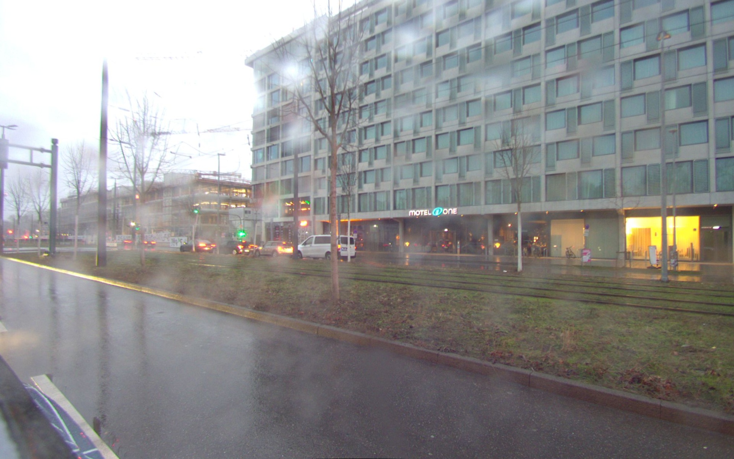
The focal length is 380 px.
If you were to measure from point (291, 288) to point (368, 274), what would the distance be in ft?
13.9

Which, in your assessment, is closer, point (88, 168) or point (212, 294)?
point (212, 294)

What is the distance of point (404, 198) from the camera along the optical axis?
4495cm

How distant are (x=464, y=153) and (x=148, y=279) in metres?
34.3

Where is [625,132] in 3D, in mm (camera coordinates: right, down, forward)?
(21435, -7515, 30948)

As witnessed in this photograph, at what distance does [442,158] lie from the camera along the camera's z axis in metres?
41.8

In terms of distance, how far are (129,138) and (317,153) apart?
137ft

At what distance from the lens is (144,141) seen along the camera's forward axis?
47.1 feet

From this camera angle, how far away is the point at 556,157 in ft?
113

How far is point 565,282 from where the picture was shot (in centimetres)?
1153

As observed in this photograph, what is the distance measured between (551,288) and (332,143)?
22.8 feet

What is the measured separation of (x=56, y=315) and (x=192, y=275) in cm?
687

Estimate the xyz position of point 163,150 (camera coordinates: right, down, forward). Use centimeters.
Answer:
(-761, -291, 1470)

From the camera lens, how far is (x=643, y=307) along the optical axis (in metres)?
7.05

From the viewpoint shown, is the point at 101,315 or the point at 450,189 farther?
the point at 450,189

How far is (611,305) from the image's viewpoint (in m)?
7.26

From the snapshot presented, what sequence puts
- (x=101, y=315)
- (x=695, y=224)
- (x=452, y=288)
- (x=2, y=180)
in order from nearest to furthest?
(x=101, y=315)
(x=452, y=288)
(x=695, y=224)
(x=2, y=180)

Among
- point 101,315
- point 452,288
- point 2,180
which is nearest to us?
point 101,315

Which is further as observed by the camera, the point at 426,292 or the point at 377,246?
the point at 377,246

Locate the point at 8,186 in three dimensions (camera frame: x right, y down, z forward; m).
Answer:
(-31.24, -3.56, 33.81)

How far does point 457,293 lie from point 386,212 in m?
37.9

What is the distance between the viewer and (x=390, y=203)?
152 feet

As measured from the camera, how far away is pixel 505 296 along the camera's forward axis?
844cm
